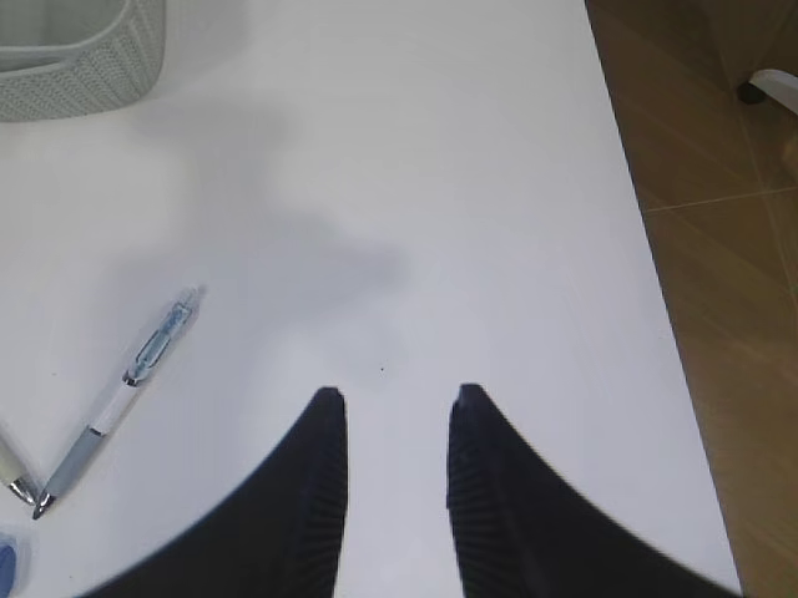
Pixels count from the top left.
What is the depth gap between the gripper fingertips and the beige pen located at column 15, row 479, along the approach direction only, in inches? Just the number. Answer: 6.6
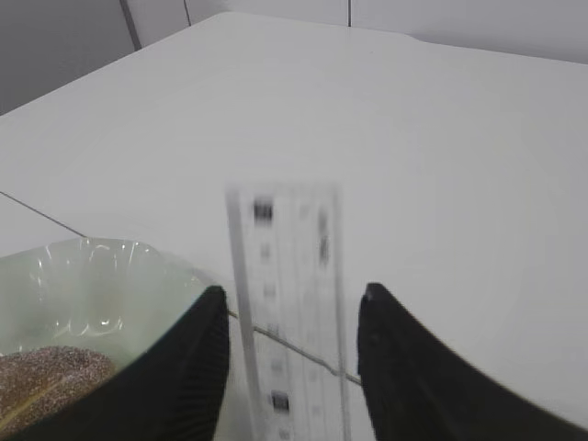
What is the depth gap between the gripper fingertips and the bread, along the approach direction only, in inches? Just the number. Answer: 3.5
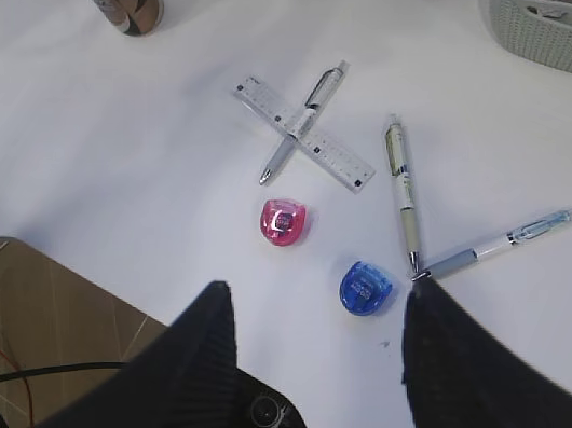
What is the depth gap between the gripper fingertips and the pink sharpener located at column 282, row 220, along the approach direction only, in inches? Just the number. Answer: 12.1
